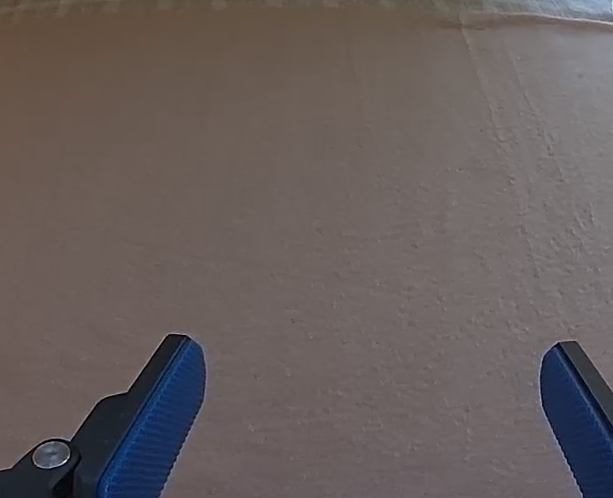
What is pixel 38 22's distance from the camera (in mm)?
410

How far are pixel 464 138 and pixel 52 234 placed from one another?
268 mm

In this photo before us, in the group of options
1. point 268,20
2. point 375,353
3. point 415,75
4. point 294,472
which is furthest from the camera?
point 268,20

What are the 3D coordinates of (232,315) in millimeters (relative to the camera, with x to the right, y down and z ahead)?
(-38, 35, 279)

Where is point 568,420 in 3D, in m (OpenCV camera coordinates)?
(0.049, 0.034, 0.093)

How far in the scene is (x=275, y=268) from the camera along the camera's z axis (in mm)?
293

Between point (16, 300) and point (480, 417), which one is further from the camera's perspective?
point (16, 300)

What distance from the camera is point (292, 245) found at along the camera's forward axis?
0.301m

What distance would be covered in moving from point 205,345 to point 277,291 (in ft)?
0.156

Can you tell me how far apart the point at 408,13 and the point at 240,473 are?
14.45 inches

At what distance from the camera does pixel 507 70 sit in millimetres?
383

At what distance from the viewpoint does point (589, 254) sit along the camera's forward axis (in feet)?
0.981

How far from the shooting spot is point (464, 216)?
313 mm

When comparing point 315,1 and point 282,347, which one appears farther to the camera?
point 315,1

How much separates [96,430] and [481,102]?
0.349 metres

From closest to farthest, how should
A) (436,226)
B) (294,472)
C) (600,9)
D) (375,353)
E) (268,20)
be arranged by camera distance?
1. (294,472)
2. (375,353)
3. (436,226)
4. (268,20)
5. (600,9)

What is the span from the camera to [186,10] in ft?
1.365

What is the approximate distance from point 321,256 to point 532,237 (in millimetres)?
127

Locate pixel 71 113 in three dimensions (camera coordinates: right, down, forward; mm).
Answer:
(-168, -90, 351)

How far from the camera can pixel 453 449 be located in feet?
0.799

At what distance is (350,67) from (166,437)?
333 mm

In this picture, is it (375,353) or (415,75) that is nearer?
(375,353)

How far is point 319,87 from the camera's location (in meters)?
0.367
